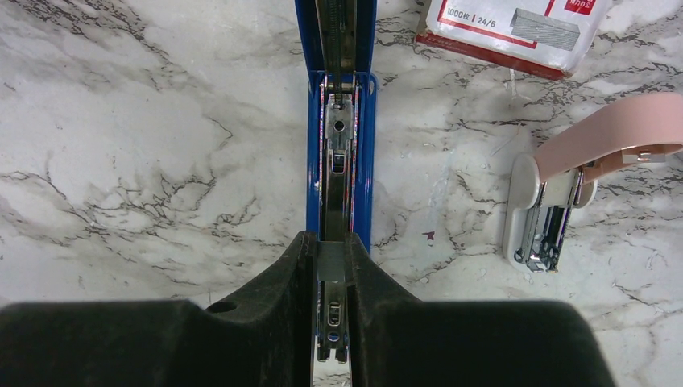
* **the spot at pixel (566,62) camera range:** 14 centimetres
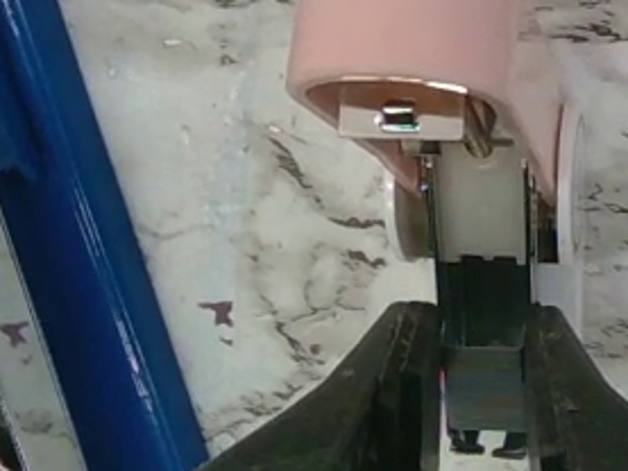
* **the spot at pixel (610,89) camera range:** 15 centimetres
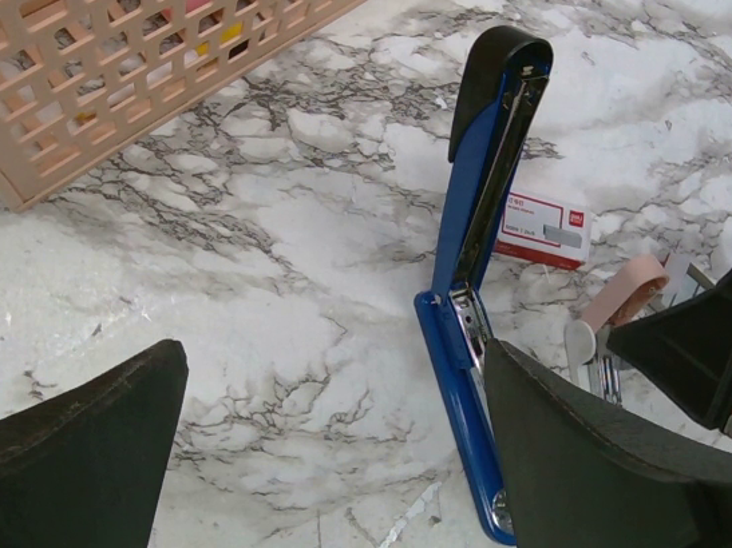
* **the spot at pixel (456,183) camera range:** 27 centimetres
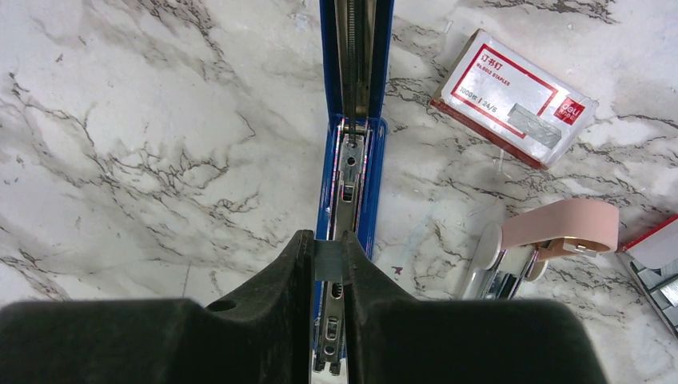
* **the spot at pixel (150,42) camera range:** 20 centimetres
